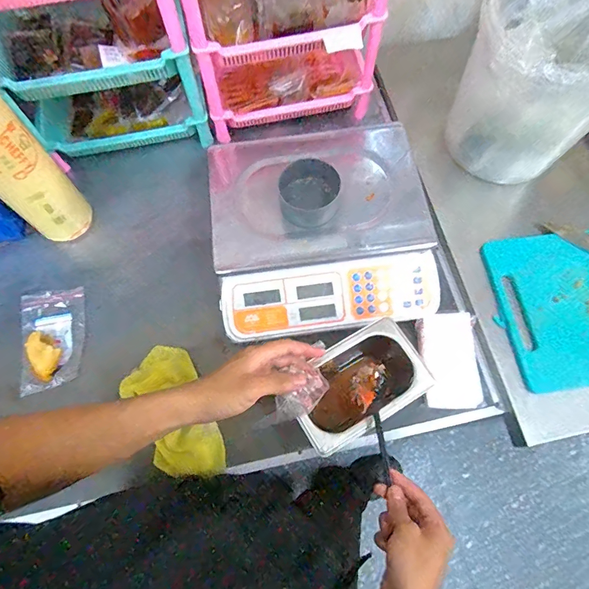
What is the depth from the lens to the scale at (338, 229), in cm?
62.7
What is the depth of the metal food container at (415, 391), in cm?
54.9
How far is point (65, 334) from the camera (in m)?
0.616
